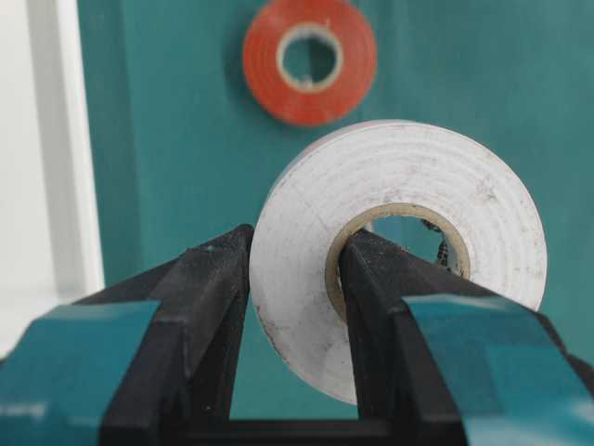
Operator: Compute the norm of the vector from the spot at 576,140 to the spot at 227,100. In millimetres, please.
Robot: 209
Operator: Where along the depth axis is the spot at 576,140, counting from the camera (millimetres)?
Robot: 350
Operator: Estimate the camera's range to the spot at 405,270. In millimetres, please.
Robot: 118
Operator: distance from camera to the spot at 274,266 (millimetres)?
Robot: 145
Operator: What depth does the camera see the spot at 227,100 at (millimetres)?
Robot: 345
Operator: Give the 3D distance separating the spot at 579,319 and the spot at 111,112. In millimetres, please.
Robot: 308
